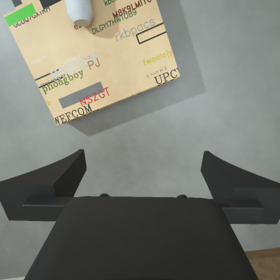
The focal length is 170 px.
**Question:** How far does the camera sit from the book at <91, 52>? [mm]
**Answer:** It's about 178 mm away.

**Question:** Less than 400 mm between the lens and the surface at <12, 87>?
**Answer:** yes

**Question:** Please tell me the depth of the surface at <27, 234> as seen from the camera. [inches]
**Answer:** The surface at <27, 234> sits about 10.6 in away.

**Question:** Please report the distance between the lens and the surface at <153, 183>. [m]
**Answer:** 0.234 m.

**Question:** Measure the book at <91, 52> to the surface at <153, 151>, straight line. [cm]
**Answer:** Roughly 13.5 cm in a straight line.

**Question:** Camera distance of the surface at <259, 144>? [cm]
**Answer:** It's 21.2 cm away.

